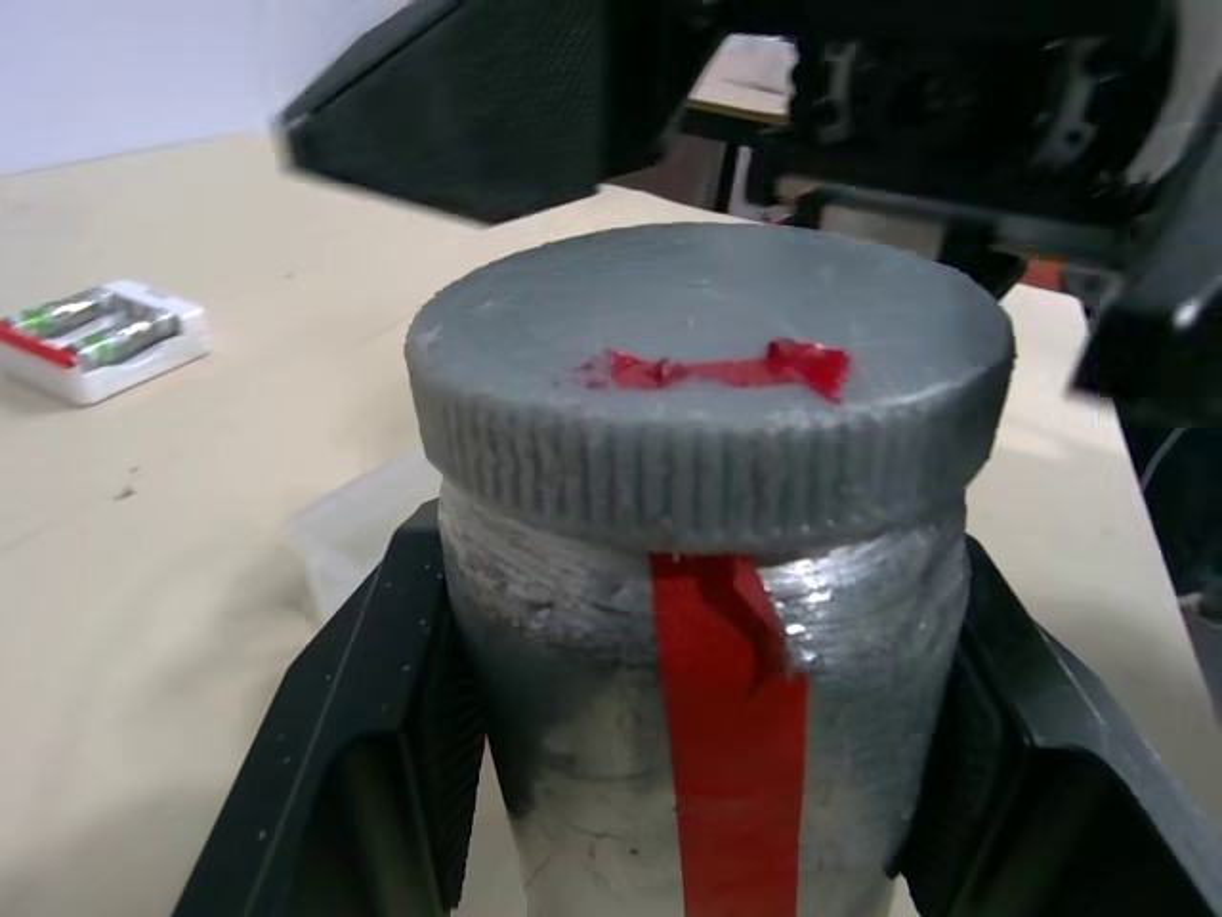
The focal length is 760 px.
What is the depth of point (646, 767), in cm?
6.1
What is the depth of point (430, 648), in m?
0.066
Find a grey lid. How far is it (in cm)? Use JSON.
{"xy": [676, 291], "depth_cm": 6.8}
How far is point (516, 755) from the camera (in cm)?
6.9
